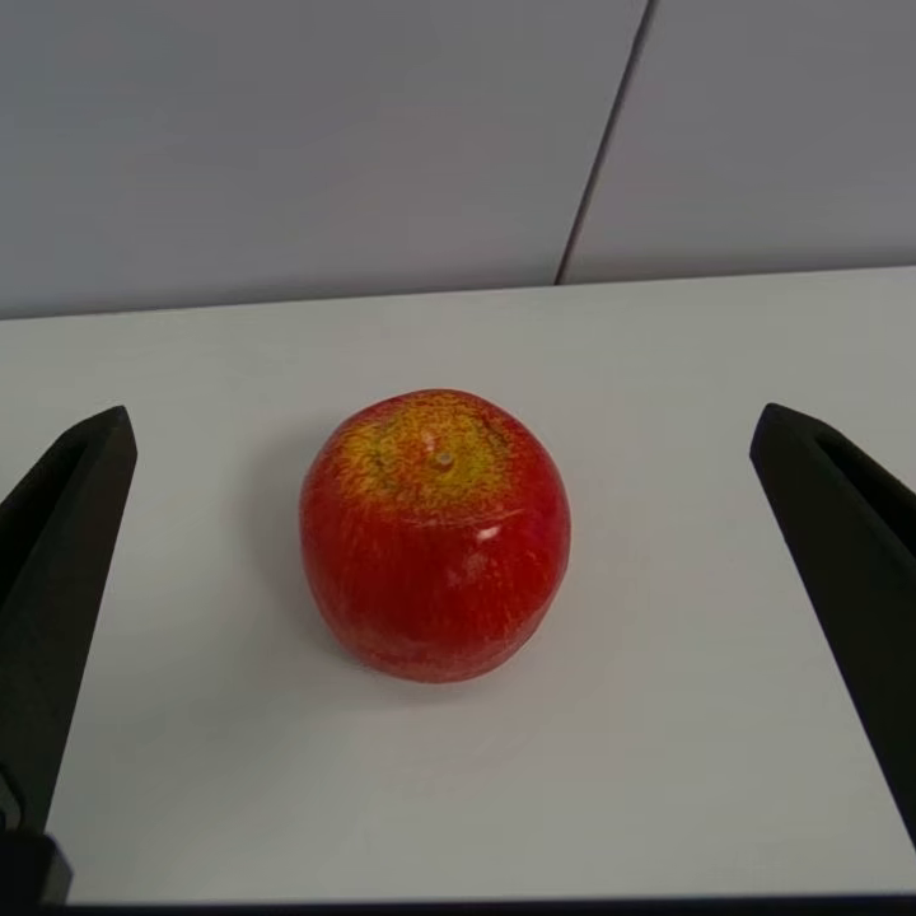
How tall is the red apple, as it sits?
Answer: ~7.2 cm
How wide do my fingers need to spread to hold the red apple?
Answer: ~7.3 cm
